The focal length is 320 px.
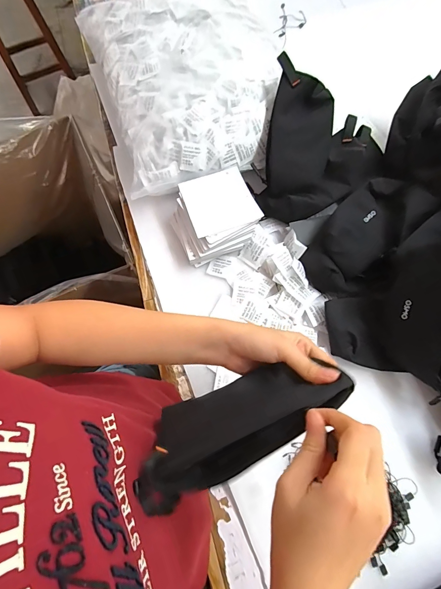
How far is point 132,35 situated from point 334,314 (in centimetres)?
59.1

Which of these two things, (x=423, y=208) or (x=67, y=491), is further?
(x=423, y=208)

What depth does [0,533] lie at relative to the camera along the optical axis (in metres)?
0.161

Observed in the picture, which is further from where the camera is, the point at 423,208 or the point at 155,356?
the point at 423,208

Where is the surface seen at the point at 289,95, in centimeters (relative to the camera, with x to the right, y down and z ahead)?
(10.9, -31.6, 50.8)

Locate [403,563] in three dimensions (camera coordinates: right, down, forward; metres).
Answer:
(0.223, 0.328, 0.389)

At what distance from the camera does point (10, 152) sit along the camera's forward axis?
0.794 metres

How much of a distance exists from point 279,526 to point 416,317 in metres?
0.317

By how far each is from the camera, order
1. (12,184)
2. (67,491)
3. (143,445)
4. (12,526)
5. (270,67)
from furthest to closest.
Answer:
(12,184) > (270,67) > (143,445) > (67,491) > (12,526)

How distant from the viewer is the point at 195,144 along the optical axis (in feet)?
1.671

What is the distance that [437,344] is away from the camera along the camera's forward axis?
39.4 cm

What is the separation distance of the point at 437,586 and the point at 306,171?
572 millimetres

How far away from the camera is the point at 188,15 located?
571 millimetres

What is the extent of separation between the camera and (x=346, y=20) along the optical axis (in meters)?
0.767

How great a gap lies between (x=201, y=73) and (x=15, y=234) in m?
0.815

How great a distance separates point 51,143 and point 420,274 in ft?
2.989

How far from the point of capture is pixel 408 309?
42.2 centimetres

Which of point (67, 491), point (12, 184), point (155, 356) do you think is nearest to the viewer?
point (67, 491)

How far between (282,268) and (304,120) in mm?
244

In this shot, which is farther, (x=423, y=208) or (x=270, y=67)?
(x=270, y=67)

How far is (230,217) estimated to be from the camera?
0.490 metres

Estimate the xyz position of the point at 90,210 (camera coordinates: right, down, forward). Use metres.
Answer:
(-0.434, -0.281, 1.059)

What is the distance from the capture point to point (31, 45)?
5.328ft
